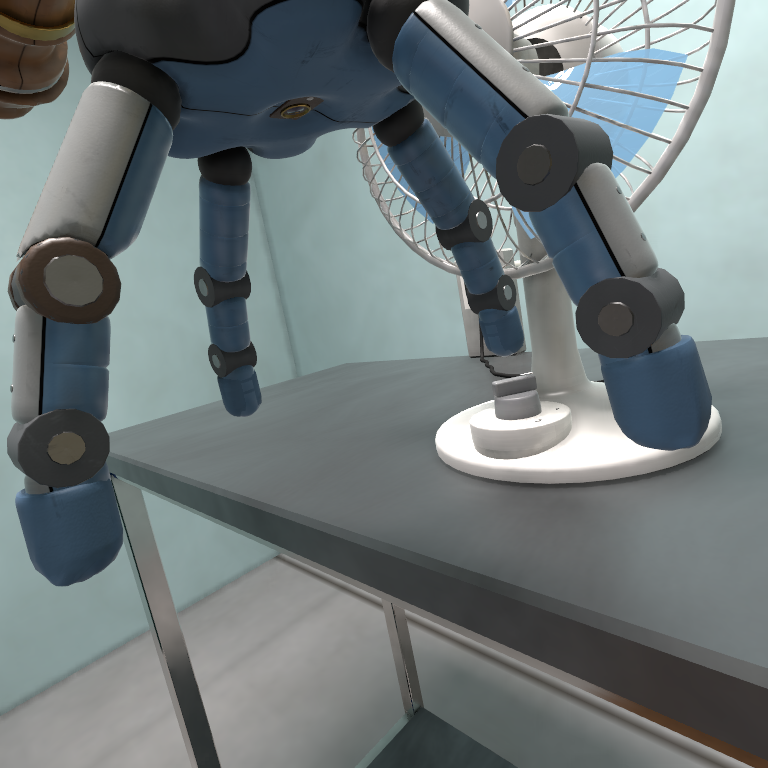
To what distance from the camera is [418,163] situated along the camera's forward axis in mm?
218

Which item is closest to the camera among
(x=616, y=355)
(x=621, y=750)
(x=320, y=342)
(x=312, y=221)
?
(x=616, y=355)

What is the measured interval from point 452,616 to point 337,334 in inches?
89.33

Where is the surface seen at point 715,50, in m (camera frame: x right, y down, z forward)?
(0.164, -0.165, 0.238)

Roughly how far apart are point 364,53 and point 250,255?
2.634 metres

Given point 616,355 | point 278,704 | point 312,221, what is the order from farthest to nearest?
point 312,221 → point 278,704 → point 616,355

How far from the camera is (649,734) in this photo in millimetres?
1312

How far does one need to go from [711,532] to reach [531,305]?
0.198 m

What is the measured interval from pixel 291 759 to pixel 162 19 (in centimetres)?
181.0

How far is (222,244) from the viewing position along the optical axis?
23.1 centimetres

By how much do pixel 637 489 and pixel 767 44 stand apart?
1396mm

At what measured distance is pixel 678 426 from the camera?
11.2 cm

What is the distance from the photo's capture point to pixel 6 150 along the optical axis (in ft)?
6.186

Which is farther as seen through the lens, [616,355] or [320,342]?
[320,342]

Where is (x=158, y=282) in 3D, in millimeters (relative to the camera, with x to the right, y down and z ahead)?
(-1071, -482, 2279)

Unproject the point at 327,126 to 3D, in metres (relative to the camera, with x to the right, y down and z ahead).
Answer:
(-0.023, -0.105, 0.195)

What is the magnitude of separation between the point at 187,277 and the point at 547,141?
2.524m

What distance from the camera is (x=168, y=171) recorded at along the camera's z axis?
7.595ft

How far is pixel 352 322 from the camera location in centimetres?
235.8

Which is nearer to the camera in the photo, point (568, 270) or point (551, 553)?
point (568, 270)

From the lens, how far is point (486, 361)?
0.783 meters

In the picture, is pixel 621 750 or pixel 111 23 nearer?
pixel 111 23

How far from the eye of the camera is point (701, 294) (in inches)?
51.91
